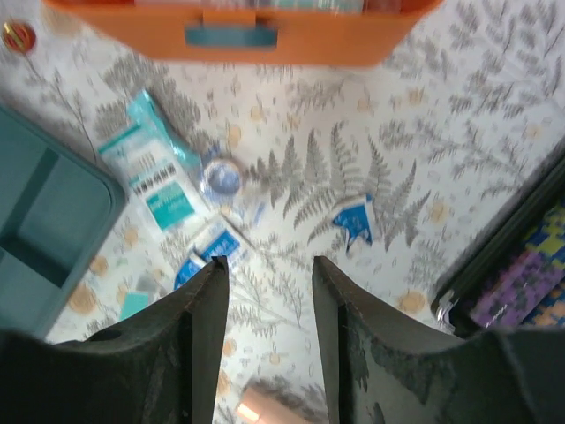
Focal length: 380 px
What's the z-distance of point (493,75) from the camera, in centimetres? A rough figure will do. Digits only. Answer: 31
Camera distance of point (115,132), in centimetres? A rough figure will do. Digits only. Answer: 33
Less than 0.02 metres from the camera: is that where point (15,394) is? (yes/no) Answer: No
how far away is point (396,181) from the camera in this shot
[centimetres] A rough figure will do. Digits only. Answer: 32
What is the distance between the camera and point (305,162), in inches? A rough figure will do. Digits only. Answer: 13
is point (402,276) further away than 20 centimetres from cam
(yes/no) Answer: Yes
